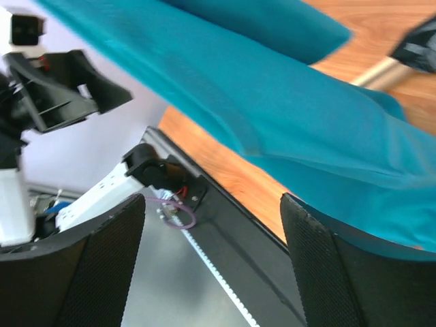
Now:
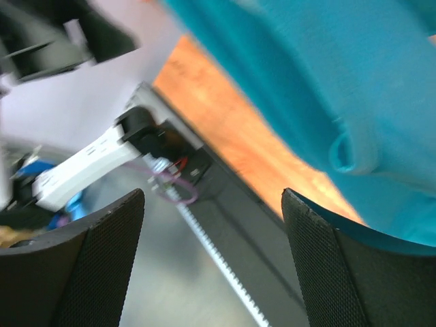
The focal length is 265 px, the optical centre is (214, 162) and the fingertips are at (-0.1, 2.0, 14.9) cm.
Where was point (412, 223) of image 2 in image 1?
[369, 215]
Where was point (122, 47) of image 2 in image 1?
[122, 99]
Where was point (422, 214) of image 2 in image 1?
[377, 204]
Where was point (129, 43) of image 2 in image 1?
[127, 96]
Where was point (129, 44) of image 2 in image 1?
[127, 97]
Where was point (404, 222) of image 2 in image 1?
[362, 215]
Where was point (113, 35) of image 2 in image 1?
[115, 91]
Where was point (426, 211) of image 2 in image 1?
[380, 201]
